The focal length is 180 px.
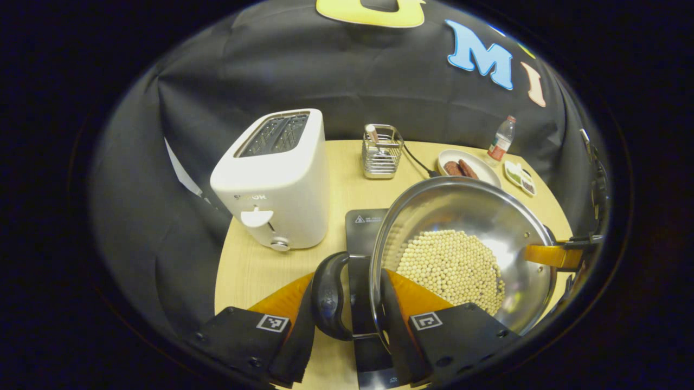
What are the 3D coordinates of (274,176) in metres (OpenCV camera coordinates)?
(-0.067, -0.021, 0.150)

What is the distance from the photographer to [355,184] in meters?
0.388

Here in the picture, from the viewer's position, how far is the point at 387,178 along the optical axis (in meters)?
0.405

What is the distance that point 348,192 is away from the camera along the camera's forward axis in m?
0.372

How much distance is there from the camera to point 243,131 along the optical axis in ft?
1.452

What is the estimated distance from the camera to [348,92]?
402 millimetres

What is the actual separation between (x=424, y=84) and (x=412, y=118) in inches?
5.62

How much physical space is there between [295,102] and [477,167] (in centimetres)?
61.0

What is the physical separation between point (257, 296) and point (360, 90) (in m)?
0.579

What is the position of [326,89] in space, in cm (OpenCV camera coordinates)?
(-5.3, -33.2, 38.7)

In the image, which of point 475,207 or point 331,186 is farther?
point 331,186

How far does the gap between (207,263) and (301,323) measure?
1.270 ft

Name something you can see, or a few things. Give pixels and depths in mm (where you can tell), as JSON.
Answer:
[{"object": "steel pot", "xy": [461, 211], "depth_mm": 223}, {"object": "wire utensil holder", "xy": [382, 157]}, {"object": "black induction cooktop", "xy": [362, 223], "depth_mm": 256}, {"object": "white toaster", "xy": [274, 179], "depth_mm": 149}]

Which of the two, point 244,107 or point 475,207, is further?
point 244,107

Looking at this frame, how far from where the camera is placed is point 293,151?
0.572 feet

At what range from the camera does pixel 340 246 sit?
282mm

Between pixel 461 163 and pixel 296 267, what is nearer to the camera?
pixel 296 267

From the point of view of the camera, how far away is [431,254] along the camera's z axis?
20.0 centimetres
